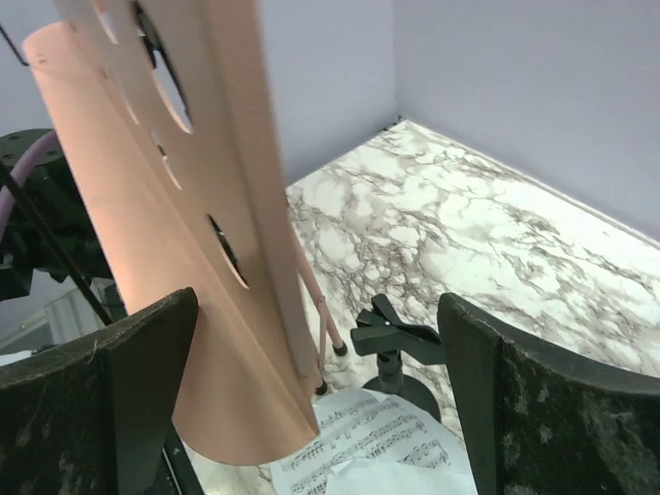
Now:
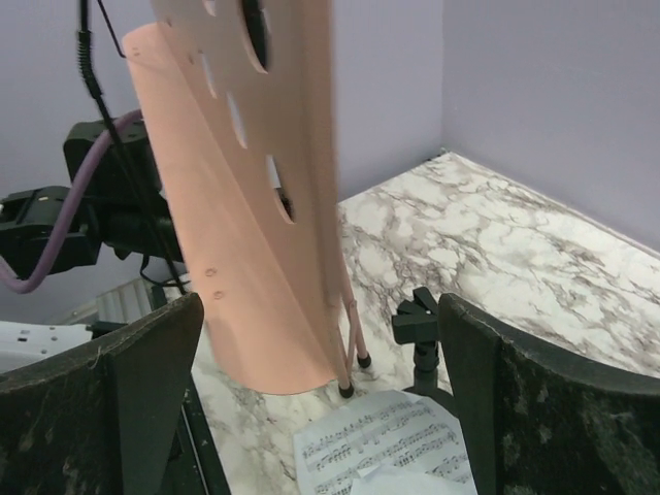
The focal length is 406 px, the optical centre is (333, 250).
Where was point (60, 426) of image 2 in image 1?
on the gripper
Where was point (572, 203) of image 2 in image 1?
[528, 170]
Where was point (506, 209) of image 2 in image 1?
[464, 180]
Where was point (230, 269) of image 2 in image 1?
hidden
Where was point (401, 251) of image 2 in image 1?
[361, 231]
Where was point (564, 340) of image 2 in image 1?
[524, 314]
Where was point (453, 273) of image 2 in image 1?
[414, 252]
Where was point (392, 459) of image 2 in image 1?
[364, 452]
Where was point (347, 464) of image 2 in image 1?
[320, 460]
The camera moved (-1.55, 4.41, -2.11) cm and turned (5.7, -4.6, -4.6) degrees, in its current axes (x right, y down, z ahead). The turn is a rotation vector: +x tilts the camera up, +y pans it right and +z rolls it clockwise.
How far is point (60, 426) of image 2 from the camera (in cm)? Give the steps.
In image 1: it moves with the camera, so can't triangulate
Estimated depth: about 7.3 cm
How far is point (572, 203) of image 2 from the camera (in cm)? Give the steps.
In image 1: (528, 170)
Lens distortion: small
With the camera's turn undone = (528, 170) rotated by (-5.7, 4.6, 4.6) degrees = (571, 226)
Parallax in y = 226 - 203 = 23 px
Pixels from centre = 226 - 250 = -24 px
Depth = (focal length * move down - pixels from centre * move ahead) / parallax = (406 * 4.41 - (-24) * (-2.11)) / 23 = (1790.46 - 50.64) / 23 = 1739.82 / 23 = 75.6 cm
